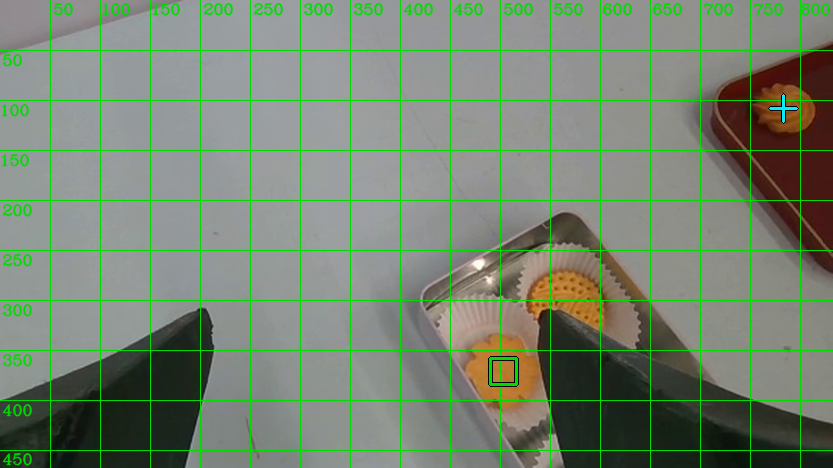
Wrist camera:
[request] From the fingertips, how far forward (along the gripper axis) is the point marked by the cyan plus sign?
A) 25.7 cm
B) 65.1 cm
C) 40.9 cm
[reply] A
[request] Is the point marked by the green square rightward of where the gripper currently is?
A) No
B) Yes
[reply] B
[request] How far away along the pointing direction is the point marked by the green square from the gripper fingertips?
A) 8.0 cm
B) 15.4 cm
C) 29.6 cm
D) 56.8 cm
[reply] A
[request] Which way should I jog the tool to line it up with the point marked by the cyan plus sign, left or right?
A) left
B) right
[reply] B
